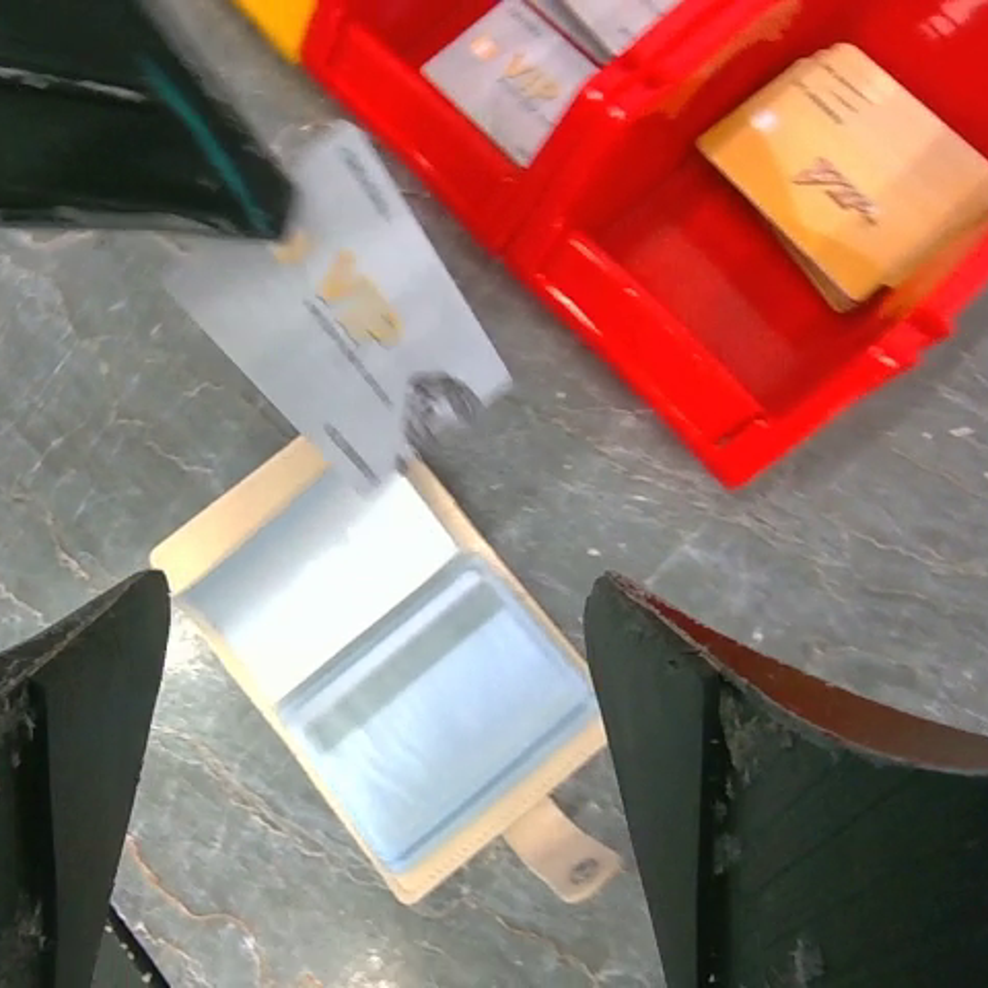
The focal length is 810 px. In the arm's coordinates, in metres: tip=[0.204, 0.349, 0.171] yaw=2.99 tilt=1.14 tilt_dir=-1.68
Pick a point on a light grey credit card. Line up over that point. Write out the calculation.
Light grey credit card: pixel (338, 309)
Where the gripper would land: (409, 646)
Error right in the image ≈ -0.011 m
Error up in the image ≈ 0.069 m
Image right, in the arm's axes = (cos(yaw), sin(yaw)) = (cos(2.99), sin(2.99)) = (-0.989, 0.151)
Image up, in the arm's axes = (-sin(yaw), cos(yaw)) = (-0.151, -0.989)
Move = error right × image right + error up × image up = -0.011 × (-0.989, 0.151) + 0.069 × (-0.151, -0.989) = (0.000, -0.070) m
New position = tip + move = (0.204, 0.349) + (0.000, -0.070) = (0.204, 0.279) m
Distance to move = √(0.000² + (-0.070)²) = 0.070 m
Lined up before moving (within 0.02 m)? 0.070 ≥ 0.02, so no
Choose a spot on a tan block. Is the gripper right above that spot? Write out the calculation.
Tan block: pixel (853, 165)
Where the gripper would land: (409, 646)
Error right in the image ≈ 0.170 m
Error up in the image ≈ 0.174 m
Image right, in the arm's axes = (cos(yaw), sin(yaw)) = (cos(2.99), sin(2.99)) = (-0.989, 0.151)
Image up, in the arm's axes = (-sin(yaw), cos(yaw)) = (-0.151, -0.989)
Move = error right × image right + error up × image up = 0.170 × (-0.989, 0.151) + 0.174 × (-0.151, -0.989) = (-0.194, -0.146) m
New position = tip + move = (0.204, 0.349) + (-0.194, -0.146) = (0.010, 0.203) m
Distance to move = √((-0.194)² + (-0.146)²) = 0.243 m
Lined up (within 0.02 m)? 0.243 ≥ 0.02, so no
